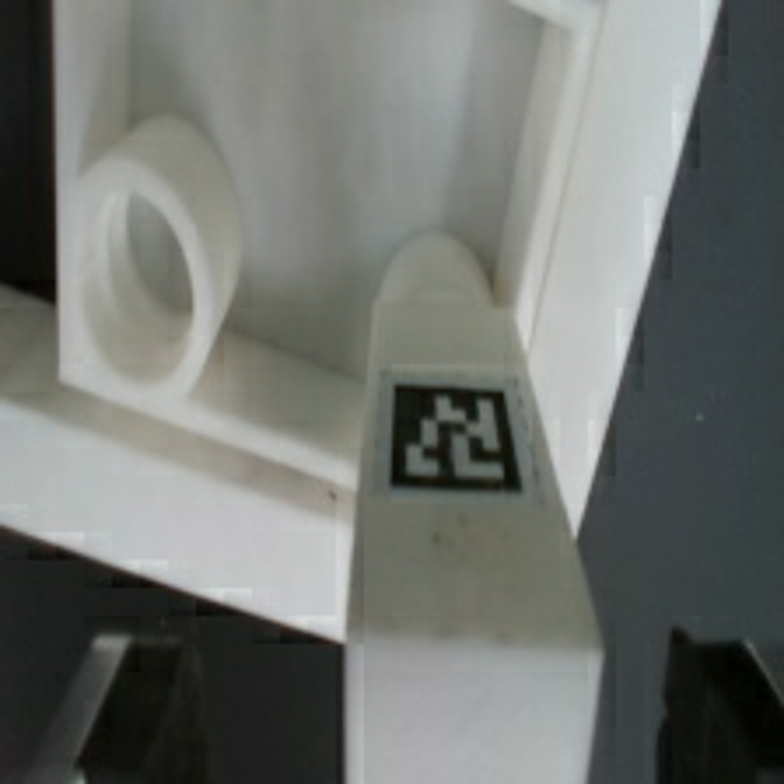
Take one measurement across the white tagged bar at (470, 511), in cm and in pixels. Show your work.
Physical size: about 3.2 cm
Opposite edges: (358, 511), (565, 511)
Size in pixels = 565 - 358 = 207 px
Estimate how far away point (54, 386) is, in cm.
13.7
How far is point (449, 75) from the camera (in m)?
0.14
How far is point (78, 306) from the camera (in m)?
0.13
